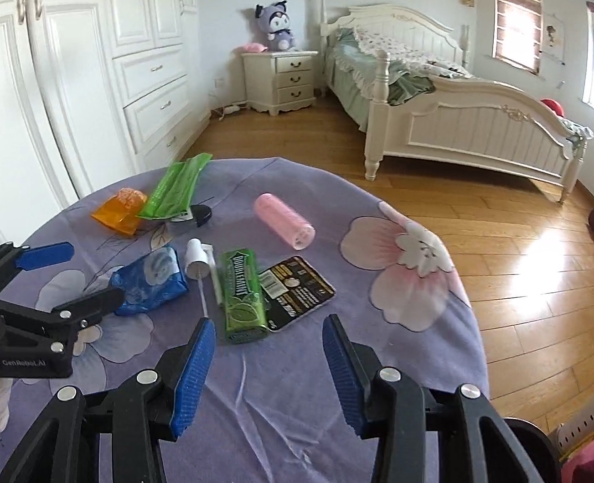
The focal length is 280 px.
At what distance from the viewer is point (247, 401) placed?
0.157m

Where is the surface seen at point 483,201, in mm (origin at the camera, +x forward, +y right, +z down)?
(1360, 1093, -242)

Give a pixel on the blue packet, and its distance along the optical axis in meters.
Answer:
(152,285), 0.207 meters

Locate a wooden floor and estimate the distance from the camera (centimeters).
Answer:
[503,246], 108.8 centimeters

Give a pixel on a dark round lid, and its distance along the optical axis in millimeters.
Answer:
(198, 214), 286 millimeters

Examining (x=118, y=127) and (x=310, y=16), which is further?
(x=310, y=16)

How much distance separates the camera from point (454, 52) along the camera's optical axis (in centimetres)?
242.3

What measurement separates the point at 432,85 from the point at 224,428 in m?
1.498

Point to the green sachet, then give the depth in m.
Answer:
[175,191], 0.308 m

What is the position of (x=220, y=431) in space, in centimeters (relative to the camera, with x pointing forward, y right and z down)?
(14.0, -4.4, 11.8)

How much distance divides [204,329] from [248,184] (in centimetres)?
25.6

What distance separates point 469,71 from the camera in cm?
253.2

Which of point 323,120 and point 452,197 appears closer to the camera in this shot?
point 452,197

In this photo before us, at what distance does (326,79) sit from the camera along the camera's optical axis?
256.3cm

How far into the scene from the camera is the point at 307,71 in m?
2.269

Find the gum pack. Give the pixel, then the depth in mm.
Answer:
(241,296), 197 mm

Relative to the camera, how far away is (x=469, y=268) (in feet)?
3.219

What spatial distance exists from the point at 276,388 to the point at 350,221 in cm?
17.3

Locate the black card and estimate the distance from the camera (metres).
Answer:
(298,292), 0.222 metres

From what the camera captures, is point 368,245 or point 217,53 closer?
point 368,245

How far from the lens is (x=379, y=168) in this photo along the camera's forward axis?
1.550m

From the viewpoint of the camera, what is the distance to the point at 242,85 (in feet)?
7.661

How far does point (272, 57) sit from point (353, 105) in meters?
0.894
